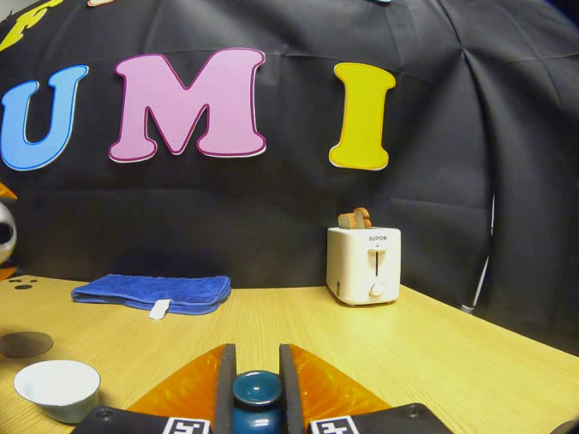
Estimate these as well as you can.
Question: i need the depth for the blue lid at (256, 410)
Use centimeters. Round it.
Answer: Approximately 8 centimeters.

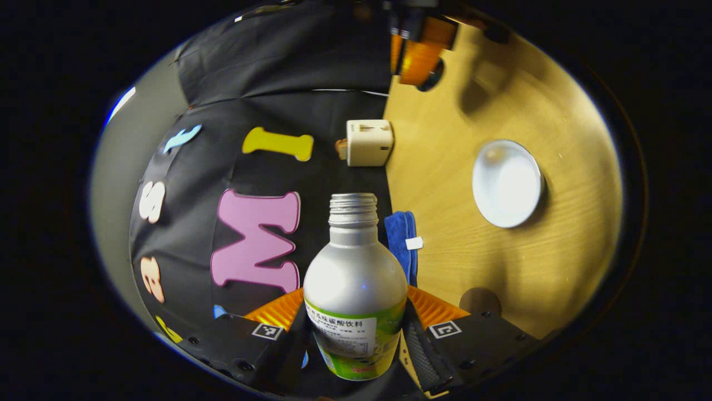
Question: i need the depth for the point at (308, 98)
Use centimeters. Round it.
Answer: Approximately 56 centimeters.

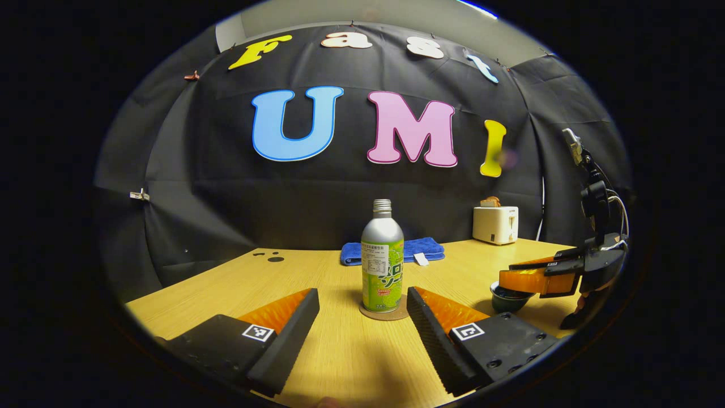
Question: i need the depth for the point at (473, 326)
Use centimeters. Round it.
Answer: Approximately 6 centimeters.

